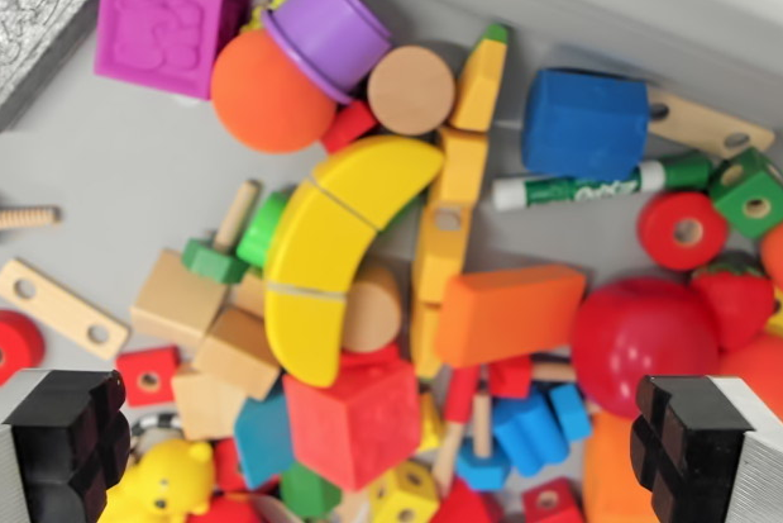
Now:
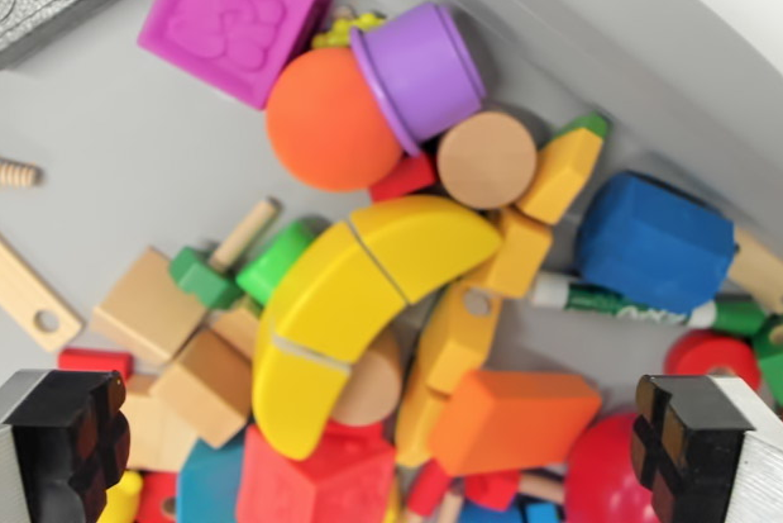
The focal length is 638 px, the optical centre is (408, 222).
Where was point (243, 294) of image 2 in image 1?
[248, 265]
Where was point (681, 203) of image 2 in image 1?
[593, 81]
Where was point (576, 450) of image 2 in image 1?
[574, 329]
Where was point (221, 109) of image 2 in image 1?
[187, 114]
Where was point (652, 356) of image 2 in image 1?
[623, 228]
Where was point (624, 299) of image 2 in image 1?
[576, 182]
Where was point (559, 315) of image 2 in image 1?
[525, 213]
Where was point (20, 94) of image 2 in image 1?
[23, 148]
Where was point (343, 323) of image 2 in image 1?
[325, 259]
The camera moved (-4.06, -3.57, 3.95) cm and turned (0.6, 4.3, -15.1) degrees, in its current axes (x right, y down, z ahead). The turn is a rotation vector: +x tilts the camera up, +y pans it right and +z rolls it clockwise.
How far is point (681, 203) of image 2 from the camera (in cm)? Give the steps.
Same point in image 1: (593, 81)
Lens distortion: small
With the camera's turn undone = (593, 81) rotated by (-0.6, -4.3, 15.1) degrees = (571, 136)
Parallax in x = 571 - 681 = -110 px
Pixels from centre = 571 - 408 = 163 px
Depth = (focal length * move right - pixels from centre * move ahead) / parallax = (638 * (-4.06) - 163 * 3.95) / (-110) = (-2590.28 - 643.85) / (-110) = -3234.13 / (-110) = 29.4 cm
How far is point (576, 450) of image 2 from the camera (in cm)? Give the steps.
Same point in image 1: (574, 329)
Lens distortion: small
With the camera's turn undone = (574, 329) rotated by (-0.6, -4.3, 15.1) degrees = (491, 367)
Parallax in x = 491 - 576 = -85 px
Pixels from centre = 491 - 408 = 83 px
Depth = (focal length * move right - pixels from centre * move ahead) / parallax = (638 * (-4.06) - 83 * 3.95) / (-85) = (-2590.28 - 327.85) / (-85) = -2918.13 / (-85) = 34.3 cm
